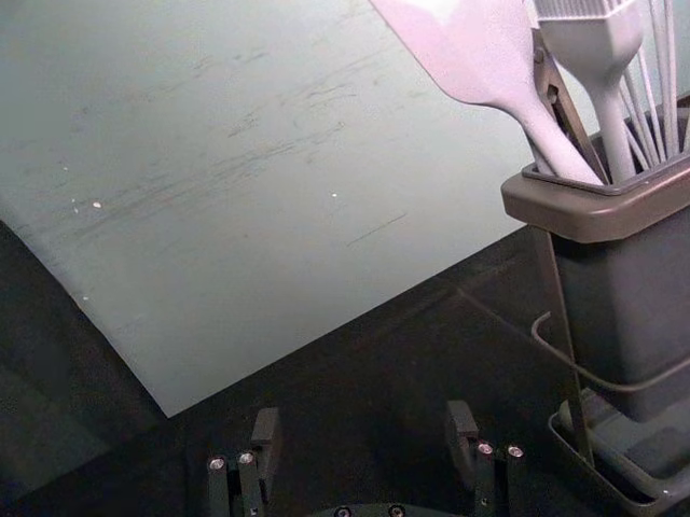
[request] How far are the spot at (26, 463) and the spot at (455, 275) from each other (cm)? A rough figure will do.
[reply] Just about 58 cm.
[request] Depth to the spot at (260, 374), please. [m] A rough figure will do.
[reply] Its depth is about 0.41 m.
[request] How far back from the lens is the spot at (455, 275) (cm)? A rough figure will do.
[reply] Depth: 43 cm.
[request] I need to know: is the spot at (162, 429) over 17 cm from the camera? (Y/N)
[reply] Y
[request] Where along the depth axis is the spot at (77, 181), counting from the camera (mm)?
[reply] I'd estimate 575 mm.
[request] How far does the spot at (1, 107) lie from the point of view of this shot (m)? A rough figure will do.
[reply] The depth is 0.52 m.
